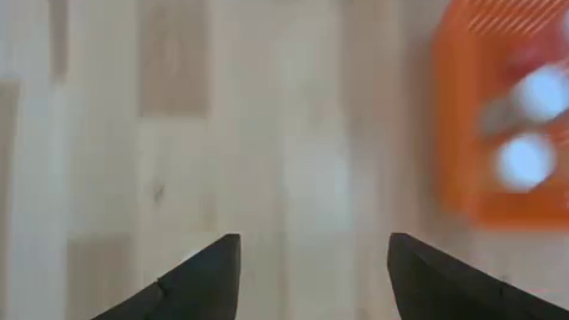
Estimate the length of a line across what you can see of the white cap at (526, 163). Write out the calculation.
Actual size ≈ 2.6 cm
Opposite edges: (511, 141), (540, 183)
Apparent size = √((540 − 511)² + (183 − 141)²) = 51 px
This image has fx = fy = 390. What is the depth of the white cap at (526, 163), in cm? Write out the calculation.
Distance = focal length × actual size / apparent size = 390 × 2.6 / 51 = 19.9 cm
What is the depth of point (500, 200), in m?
0.205
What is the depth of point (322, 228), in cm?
25.0
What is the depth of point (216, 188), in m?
0.247
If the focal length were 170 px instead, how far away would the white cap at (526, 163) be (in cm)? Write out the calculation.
Distance = focal length × actual size / apparent size = 170 × 2.6 / 51 = 8.7 cm
